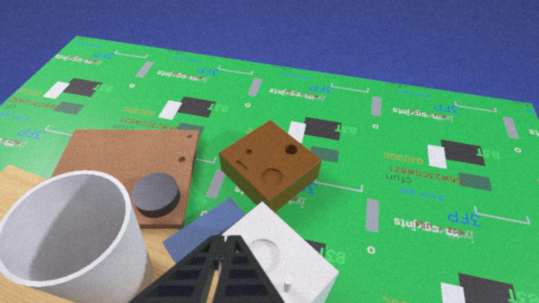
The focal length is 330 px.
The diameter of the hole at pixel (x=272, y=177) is 24 millimetres.
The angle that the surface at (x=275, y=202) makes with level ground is 89 degrees.
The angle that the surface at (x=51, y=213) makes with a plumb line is 7 degrees.
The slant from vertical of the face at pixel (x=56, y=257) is 7 degrees.
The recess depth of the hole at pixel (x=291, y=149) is 16 millimetres.
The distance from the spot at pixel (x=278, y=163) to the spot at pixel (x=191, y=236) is 116 millimetres.
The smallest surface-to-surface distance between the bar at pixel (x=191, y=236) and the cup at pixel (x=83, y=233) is 16 millimetres.
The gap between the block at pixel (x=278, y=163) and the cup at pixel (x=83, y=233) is 113 millimetres.
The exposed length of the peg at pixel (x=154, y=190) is 16 millimetres.
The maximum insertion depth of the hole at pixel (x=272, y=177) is 4 millimetres.
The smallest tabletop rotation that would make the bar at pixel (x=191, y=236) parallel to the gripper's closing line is 39 degrees.
